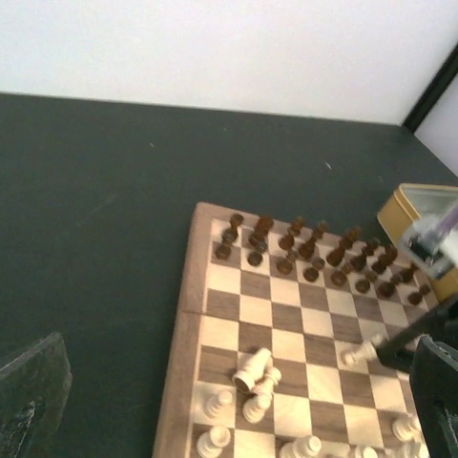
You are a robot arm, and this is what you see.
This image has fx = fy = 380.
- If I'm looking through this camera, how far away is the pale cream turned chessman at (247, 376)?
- approximately 281 millimetres
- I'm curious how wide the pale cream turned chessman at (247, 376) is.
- approximately 17 millimetres
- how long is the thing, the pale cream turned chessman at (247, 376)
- approximately 38 millimetres
